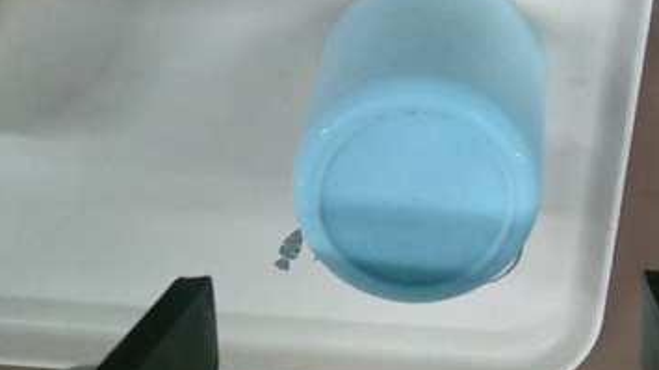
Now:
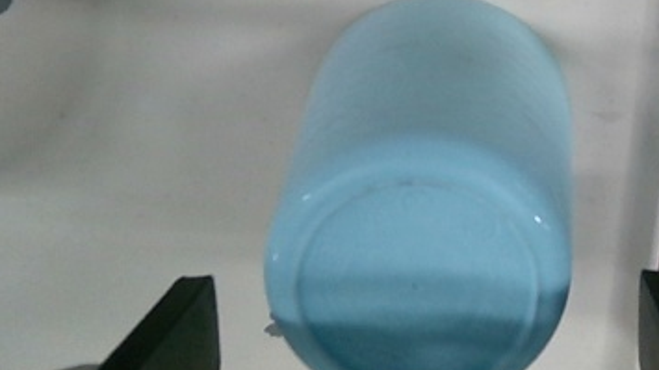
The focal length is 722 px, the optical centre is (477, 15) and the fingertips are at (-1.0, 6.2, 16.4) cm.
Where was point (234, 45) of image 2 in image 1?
[257, 12]
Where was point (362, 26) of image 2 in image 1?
out of view
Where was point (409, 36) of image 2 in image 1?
[410, 2]
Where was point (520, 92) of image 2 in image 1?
[504, 51]
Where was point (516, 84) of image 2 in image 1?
[501, 44]
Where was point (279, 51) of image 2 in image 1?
[296, 18]
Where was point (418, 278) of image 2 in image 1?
[419, 190]
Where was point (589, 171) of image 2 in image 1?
[561, 129]
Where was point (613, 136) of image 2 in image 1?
[582, 98]
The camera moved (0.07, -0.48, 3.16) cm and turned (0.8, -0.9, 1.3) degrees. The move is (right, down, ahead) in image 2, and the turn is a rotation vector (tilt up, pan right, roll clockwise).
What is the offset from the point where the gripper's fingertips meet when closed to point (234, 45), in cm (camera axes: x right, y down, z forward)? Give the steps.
Same point in image 1: (257, 12)
Lens distortion: small
Corrected for the turn = (257, 12) rotated by (-0.8, 0.9, -1.3) degrees = (269, 27)
Shift in x = 269 - 234 = 35 px
Pixels from centre = 269 - 477 = -208 px
Depth = (focal length · move right - pixels from centre · move ahead) / shift = (722 · 0.07 - (-208) · 3.16) / 35 = (50.54 - (-657.28)) / 35 = 707.82 / 35 = 20.2 cm
Right of the camera = (x - centre x) · depth / focal length = (234 - 477) · 20.2 / 722 = -6.8 cm
Down from the camera = (y - centre y) · depth / focal length = (45 - 15) · 20.2 / 722 = 0.8 cm
From the fingertips = (right, down, depth) - fingertips = (-6.8, 0.8, 20.2) - (-1.0, 6.2, 16.4) = (-5.8, -5.4, 3.8) cm
Between the fingers? no
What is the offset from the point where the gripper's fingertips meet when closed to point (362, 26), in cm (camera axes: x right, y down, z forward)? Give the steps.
Same point in image 1: out of view, so can't triangulate
Depth ≈ 19.1 cm
Right of the camera = (x - centre x) · depth / focal length = (362 - 477) · 19.1 / 722 = -3.0 cm
Down from the camera = (y - centre y) · depth / focal length = (26 - 15) · 19.1 / 722 = 0.3 cm
From the fingertips = (right, down, depth) - fingertips = (-3.0, 0.3, 19.1) - (-1.0, 6.2, 16.4) = (-2.0, -5.9, 2.7) cm
Between the fingers? no
